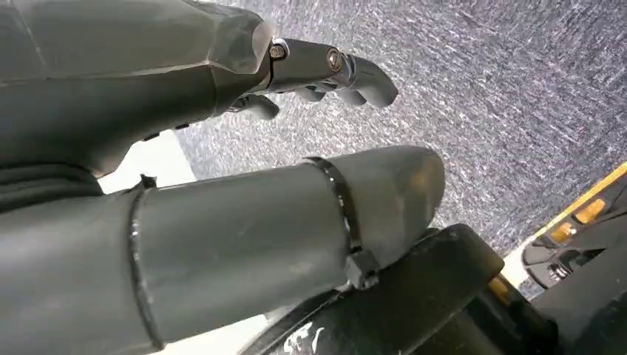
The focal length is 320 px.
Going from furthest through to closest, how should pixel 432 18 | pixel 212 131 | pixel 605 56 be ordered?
pixel 212 131
pixel 432 18
pixel 605 56

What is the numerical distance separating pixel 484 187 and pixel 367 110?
0.279 meters

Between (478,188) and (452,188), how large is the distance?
0.043 metres

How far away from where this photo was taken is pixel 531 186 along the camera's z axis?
1.551 ft

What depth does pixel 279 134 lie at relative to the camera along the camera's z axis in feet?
2.882

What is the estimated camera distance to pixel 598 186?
1.362 ft

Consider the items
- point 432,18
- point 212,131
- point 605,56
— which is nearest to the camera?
point 605,56

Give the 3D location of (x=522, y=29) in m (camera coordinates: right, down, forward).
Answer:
(0.302, -0.221, 0.464)

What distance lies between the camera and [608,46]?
1.320 ft

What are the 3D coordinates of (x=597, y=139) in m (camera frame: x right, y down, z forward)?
(0.370, -0.053, 0.416)

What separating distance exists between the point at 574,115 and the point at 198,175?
117.0cm

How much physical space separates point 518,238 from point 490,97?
0.226 metres

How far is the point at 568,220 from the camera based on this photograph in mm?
429

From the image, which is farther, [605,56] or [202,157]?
[202,157]

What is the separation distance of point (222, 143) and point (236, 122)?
11.5 centimetres

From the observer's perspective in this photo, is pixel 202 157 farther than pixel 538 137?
Yes

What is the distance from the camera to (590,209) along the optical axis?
414 mm

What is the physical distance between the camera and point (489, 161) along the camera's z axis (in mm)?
511

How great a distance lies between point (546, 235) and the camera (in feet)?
1.498

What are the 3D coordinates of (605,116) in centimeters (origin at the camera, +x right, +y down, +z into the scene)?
(37.4, -8.2, 40.9)

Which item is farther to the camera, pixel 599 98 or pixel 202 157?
pixel 202 157

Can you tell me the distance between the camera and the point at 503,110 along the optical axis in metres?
0.491

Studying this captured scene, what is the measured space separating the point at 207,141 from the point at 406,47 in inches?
32.55
